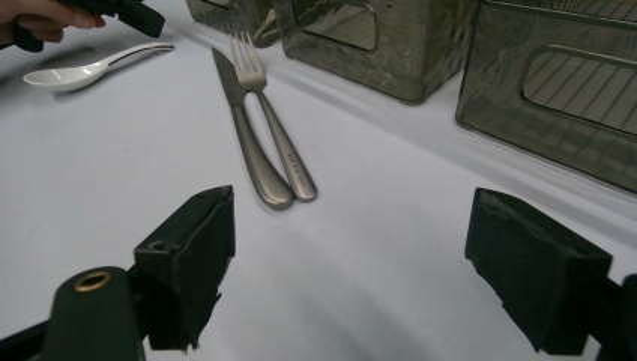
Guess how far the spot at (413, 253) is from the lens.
0.151 m
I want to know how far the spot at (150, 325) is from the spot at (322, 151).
0.155 m
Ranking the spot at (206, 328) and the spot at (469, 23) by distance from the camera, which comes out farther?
the spot at (469, 23)
